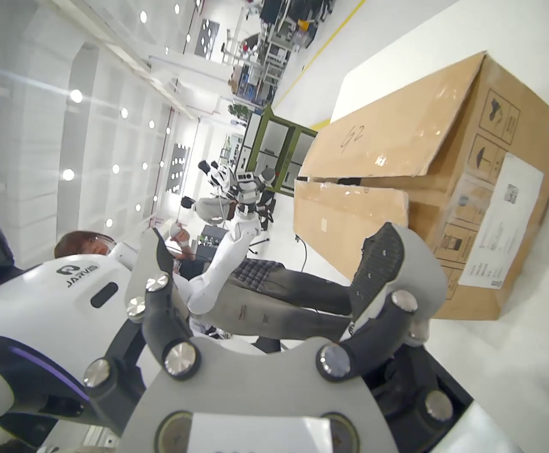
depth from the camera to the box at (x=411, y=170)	0.17 m
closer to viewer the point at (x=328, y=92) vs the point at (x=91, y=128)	The point at (x=328, y=92)
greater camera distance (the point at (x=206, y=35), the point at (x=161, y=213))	The point at (x=161, y=213)
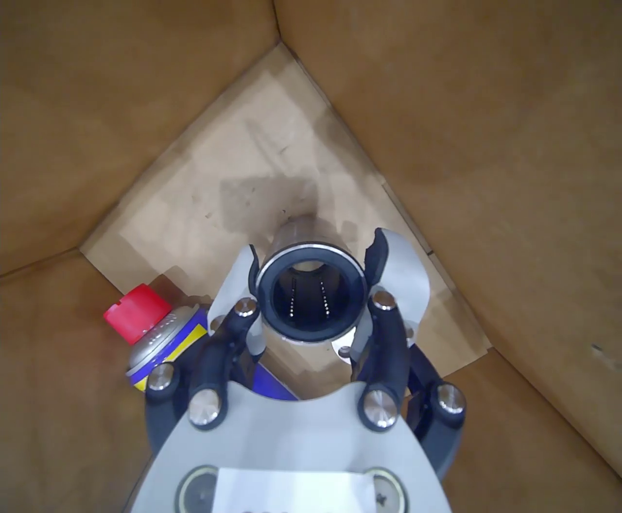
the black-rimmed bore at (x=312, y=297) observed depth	0.13 m
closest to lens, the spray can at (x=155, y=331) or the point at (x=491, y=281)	The point at (x=491, y=281)
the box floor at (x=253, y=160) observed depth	0.16 m
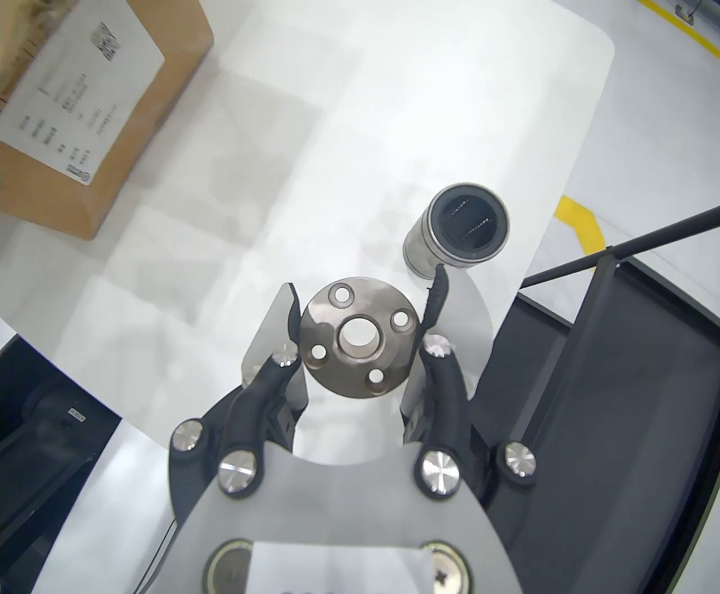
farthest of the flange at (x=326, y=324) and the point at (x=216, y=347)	The point at (x=216, y=347)
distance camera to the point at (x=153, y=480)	0.44 m
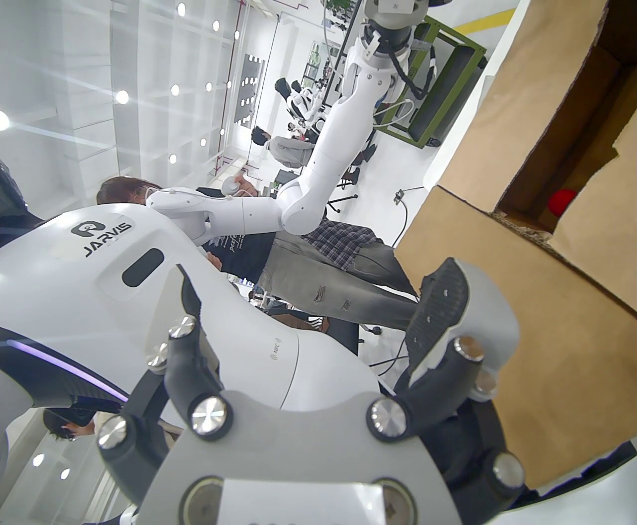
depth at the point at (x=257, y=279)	0.89 m
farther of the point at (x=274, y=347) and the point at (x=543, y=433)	The point at (x=274, y=347)
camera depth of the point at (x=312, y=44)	4.53 m
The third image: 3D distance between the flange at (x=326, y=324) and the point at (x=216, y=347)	0.15 m
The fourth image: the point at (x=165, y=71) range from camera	3.95 m
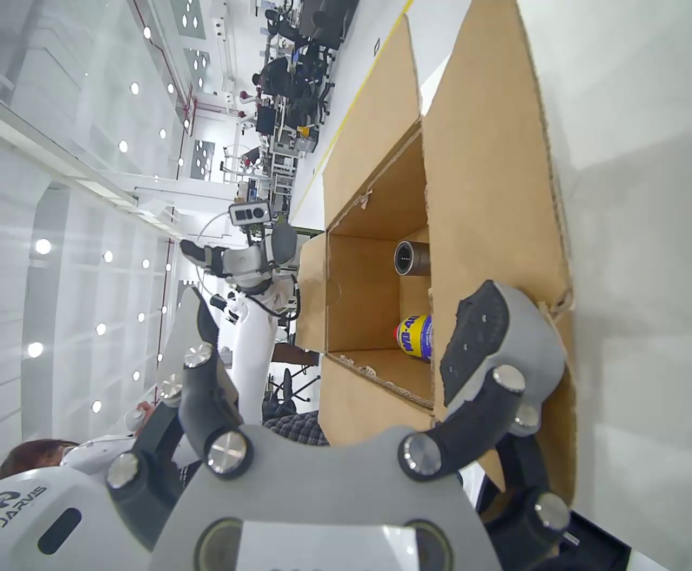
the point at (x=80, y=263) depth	3.99 m
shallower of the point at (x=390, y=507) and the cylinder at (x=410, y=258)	The point at (x=390, y=507)
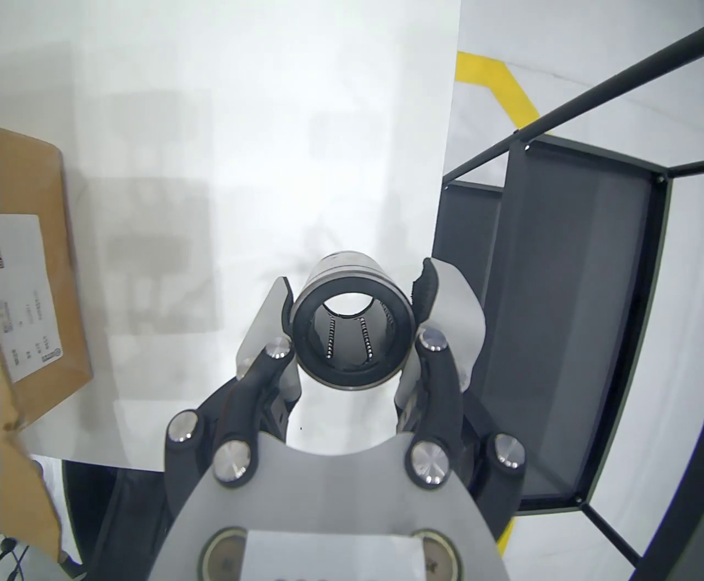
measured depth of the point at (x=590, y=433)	0.56 m
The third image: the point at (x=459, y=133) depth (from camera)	0.25 m
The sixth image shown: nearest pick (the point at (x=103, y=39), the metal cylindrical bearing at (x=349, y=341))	The metal cylindrical bearing at (x=349, y=341)
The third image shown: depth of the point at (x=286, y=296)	0.11 m
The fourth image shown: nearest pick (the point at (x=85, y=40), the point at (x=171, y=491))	The point at (x=171, y=491)
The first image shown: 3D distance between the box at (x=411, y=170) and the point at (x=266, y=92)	5.55 m
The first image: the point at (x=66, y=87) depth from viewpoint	3.22 m
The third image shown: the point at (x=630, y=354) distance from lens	0.42 m
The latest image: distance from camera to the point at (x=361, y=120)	0.25 m
